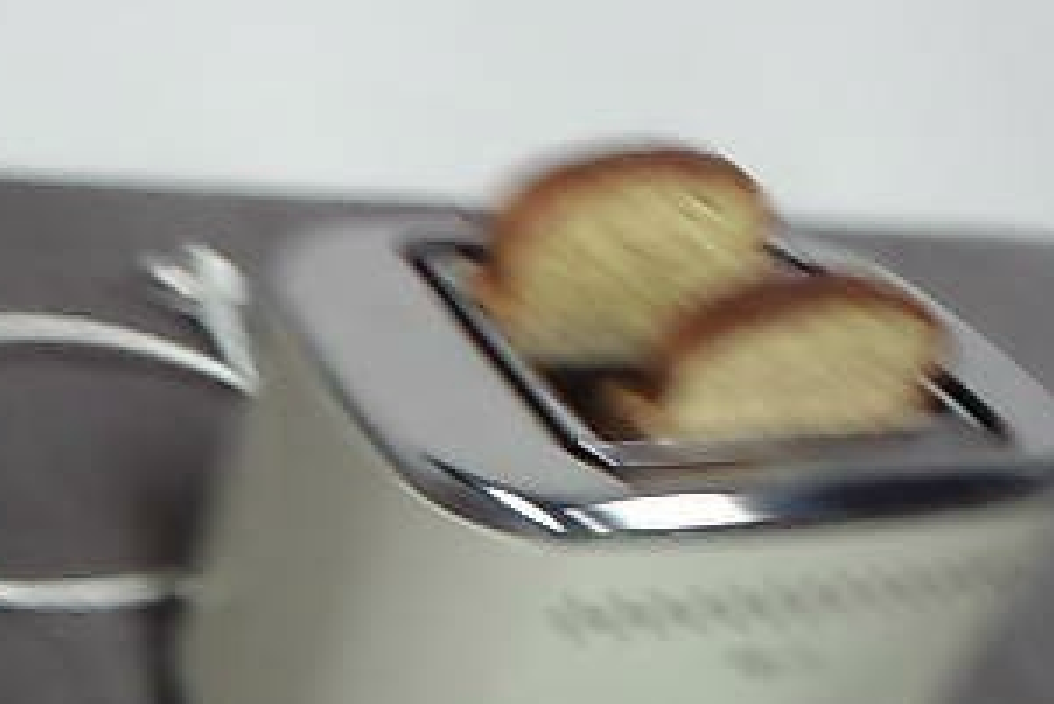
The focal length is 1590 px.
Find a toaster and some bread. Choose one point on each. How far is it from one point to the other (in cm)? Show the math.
Toaster: at (660, 660), depth ~ 43.0 cm
Bread: at (618, 239), depth ~ 47.0 cm
Difference across the image ~ 12.1 cm
Depth difference = 47.0 - 43.0 = 4.0 cm
Straight-line distance = sqrt(difference across the image**2 + depth difference**2) = sqrt(12.1**2 + 4.0**2) = 12.7 cm
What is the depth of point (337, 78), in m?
0.883
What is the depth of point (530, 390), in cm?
43.3
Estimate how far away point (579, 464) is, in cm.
40.4
